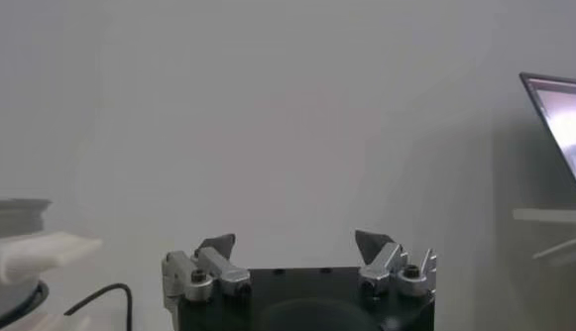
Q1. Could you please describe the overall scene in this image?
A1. A black and silver gripper with two dark-tipped fingers extends into view from the bottom, in front of a largely bare grey surface. At the left edge are a pale, blurry object, some dark grey shapes and a thin black cable. At the right edge, part of a dark-framed panel with a bright, pinkish face is visible, with pale strips below it.

Q2. If I drew a straight line from the point at column 566, row 130 to pixel column 366, row 195, how long would it be? No need to be exact.
A2. Around 35 centimeters.

Q3. Which one is more in the foreground, pixel column 491, row 82 or pixel column 56, row 152?
A3. Going with pixel column 56, row 152.

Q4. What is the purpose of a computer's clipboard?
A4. It temporarily holds copied or cut data so that the data can be pasted elsewhere.

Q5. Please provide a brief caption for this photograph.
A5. Robot gripper before a plain grey surface

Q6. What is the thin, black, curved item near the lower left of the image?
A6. It appears to be a cable.

